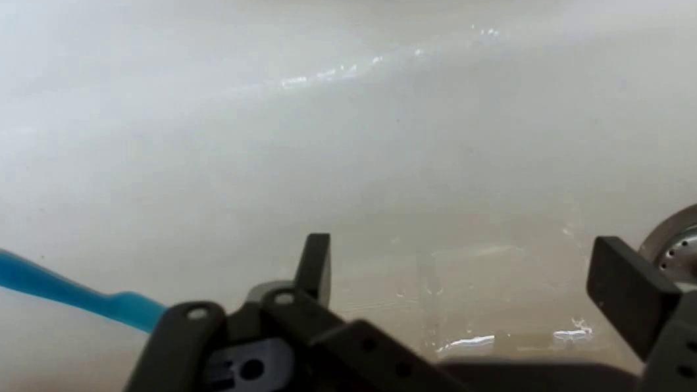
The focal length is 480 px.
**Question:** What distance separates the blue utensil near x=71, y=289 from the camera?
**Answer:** Around 352 mm

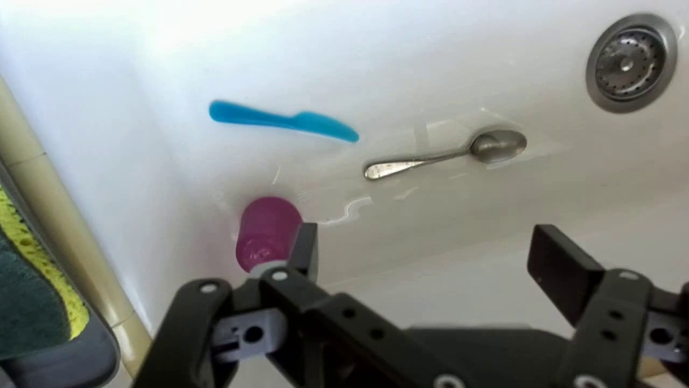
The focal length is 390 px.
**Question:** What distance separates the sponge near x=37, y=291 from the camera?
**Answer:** Around 248 mm

